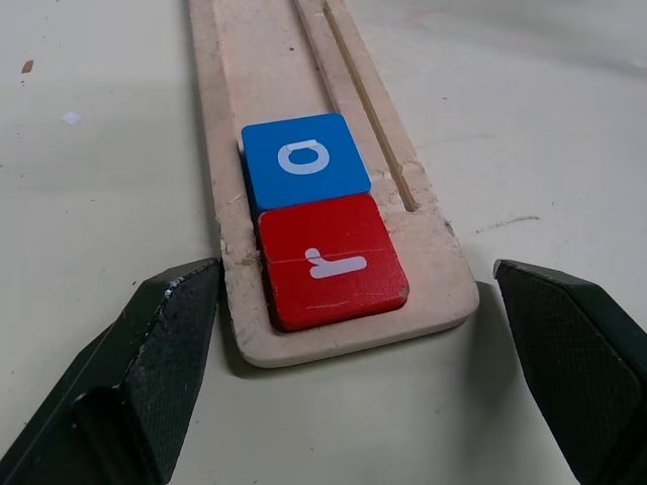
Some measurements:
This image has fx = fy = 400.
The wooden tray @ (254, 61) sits 146 millimeters from the camera.
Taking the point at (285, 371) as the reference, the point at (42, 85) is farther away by 41 millimeters.
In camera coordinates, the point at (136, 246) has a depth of 106 millimeters.
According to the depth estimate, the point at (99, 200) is 112 millimeters from the camera.
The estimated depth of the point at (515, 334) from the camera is 92 millimeters.
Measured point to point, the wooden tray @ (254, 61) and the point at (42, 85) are 72 millimeters apart.
